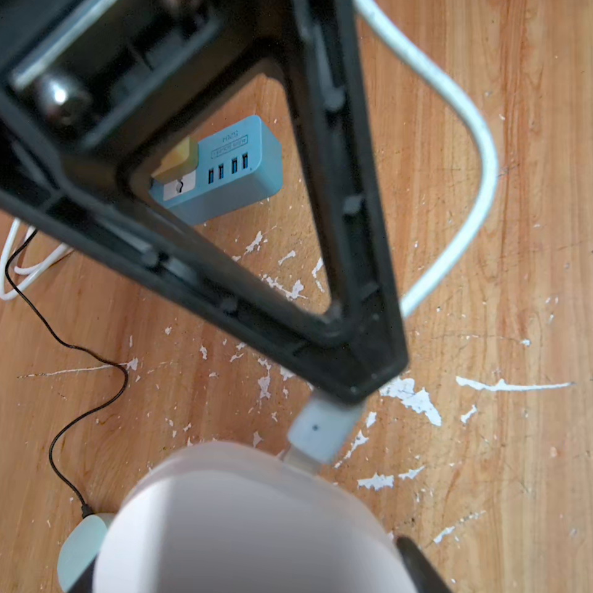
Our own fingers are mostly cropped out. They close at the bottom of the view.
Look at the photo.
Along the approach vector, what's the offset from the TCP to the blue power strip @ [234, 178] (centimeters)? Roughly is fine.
26 centimeters

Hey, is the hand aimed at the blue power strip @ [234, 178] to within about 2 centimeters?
No

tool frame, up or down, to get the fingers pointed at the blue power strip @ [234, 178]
Up

